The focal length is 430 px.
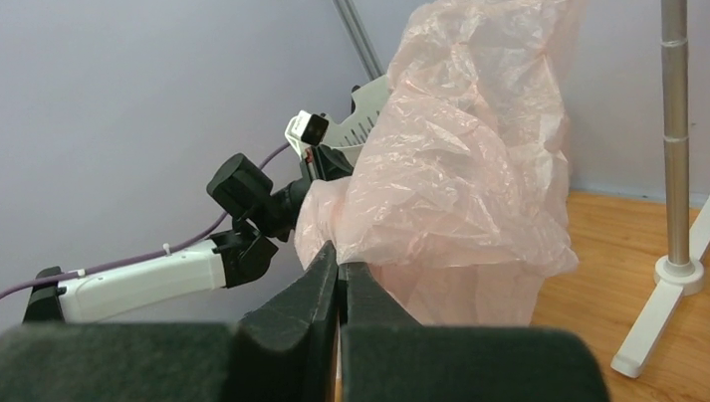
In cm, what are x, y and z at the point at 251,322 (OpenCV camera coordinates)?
(-1.9, 2.2, 7.8)

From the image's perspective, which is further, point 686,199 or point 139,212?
point 139,212

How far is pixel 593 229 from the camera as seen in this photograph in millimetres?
764

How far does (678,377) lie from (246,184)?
585 mm

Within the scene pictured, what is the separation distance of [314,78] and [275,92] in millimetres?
106

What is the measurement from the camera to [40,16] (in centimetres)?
67.3

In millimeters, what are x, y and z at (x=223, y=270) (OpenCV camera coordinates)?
(-167, 88, 547)

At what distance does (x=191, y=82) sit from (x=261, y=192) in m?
0.410

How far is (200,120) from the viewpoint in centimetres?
85.1

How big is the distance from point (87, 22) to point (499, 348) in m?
0.877

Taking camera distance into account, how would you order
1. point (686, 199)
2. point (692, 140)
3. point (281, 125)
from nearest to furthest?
point (686, 199)
point (692, 140)
point (281, 125)

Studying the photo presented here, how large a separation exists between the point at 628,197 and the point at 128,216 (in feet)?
3.078

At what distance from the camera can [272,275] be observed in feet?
3.284

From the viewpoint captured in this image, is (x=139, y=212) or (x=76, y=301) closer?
(x=76, y=301)

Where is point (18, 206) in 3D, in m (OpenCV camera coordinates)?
(-0.547, 0.009, 0.694)

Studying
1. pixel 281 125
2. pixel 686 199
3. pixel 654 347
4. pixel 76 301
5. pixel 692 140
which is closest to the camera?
pixel 76 301

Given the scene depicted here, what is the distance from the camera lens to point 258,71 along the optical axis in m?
0.905

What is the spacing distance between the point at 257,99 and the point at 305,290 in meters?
0.874

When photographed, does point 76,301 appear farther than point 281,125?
No

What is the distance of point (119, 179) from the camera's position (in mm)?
779

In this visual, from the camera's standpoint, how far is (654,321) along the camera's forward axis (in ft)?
1.855

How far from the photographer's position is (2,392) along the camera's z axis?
0.031 metres

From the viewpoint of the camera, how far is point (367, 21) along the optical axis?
1.003 m
